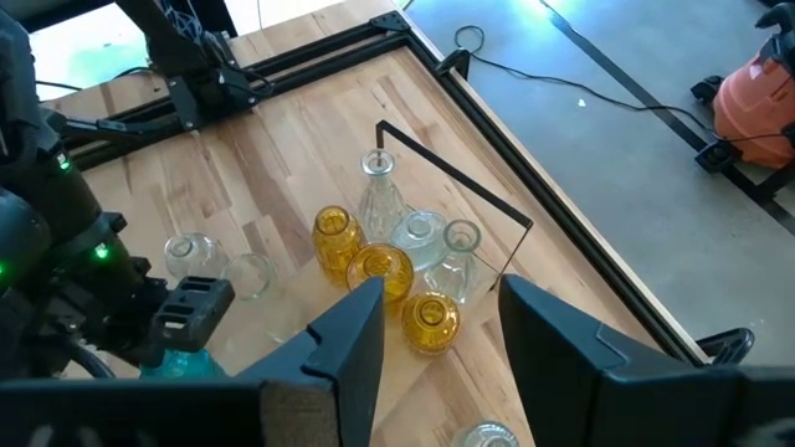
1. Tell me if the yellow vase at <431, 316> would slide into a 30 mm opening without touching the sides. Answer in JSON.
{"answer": false}
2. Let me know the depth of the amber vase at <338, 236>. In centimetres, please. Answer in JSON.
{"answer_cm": 42.6}
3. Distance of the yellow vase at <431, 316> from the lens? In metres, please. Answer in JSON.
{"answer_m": 0.394}
